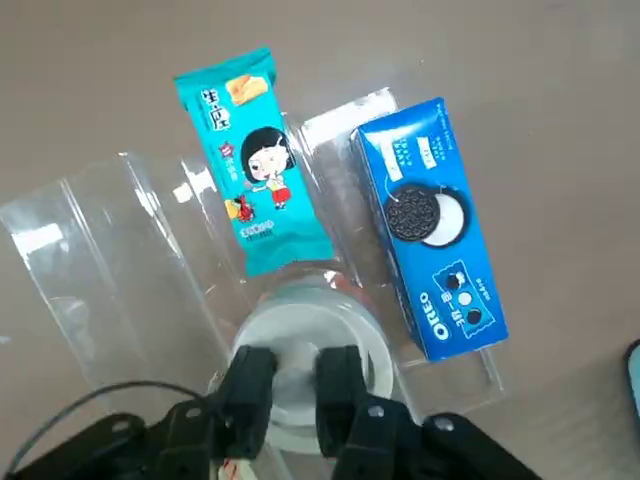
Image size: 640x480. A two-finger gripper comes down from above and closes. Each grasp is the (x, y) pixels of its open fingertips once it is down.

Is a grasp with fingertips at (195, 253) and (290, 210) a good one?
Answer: No

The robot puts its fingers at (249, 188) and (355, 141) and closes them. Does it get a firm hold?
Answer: No

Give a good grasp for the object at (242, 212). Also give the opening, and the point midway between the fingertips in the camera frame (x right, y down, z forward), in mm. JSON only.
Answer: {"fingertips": [[209, 189], [315, 155]], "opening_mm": 70, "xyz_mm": [-38, -45, 244]}

